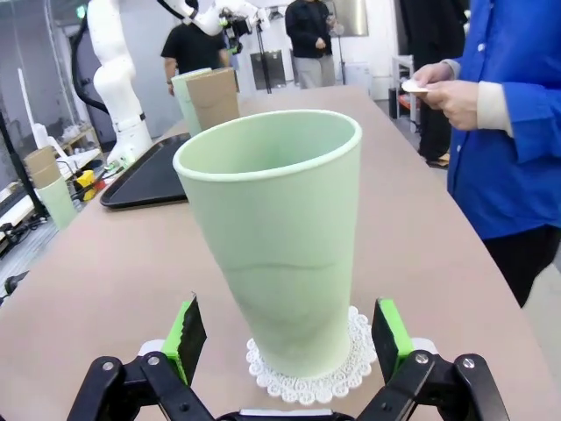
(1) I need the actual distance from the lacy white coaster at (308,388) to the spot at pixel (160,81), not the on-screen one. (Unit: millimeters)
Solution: ~4540 mm
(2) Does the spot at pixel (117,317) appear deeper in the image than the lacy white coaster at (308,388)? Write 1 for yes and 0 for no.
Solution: 1
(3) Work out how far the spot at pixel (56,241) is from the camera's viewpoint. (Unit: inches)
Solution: Estimated at 16.7 in.
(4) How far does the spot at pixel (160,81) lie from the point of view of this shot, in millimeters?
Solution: Close to 3877 mm.
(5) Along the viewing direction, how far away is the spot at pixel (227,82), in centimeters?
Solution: It's about 48.8 cm away.
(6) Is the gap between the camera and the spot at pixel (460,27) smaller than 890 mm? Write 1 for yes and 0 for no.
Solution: 0
